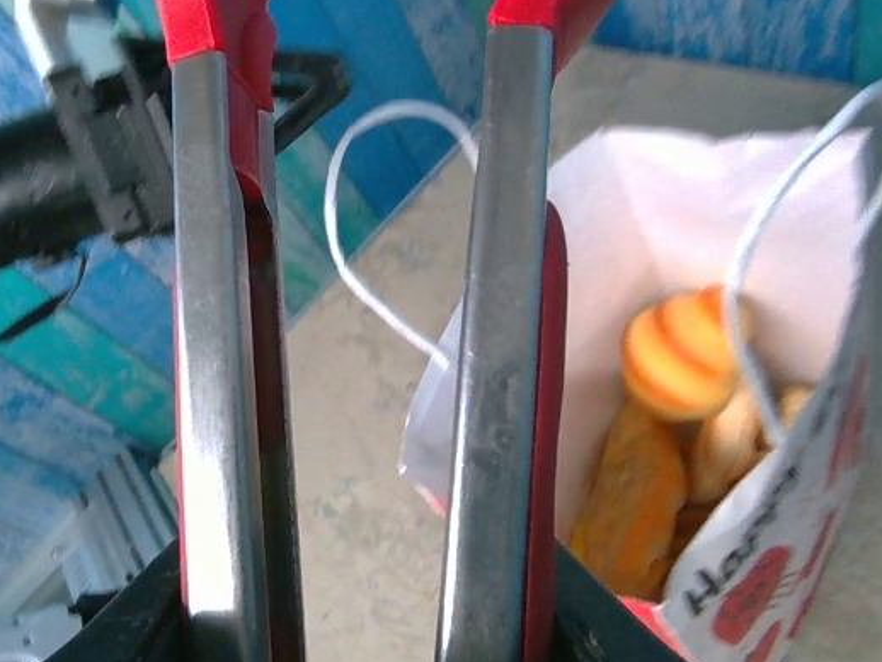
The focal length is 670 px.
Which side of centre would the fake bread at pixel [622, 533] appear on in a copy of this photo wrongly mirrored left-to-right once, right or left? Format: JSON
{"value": "left"}

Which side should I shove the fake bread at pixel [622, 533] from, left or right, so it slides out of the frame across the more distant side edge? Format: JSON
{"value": "right"}

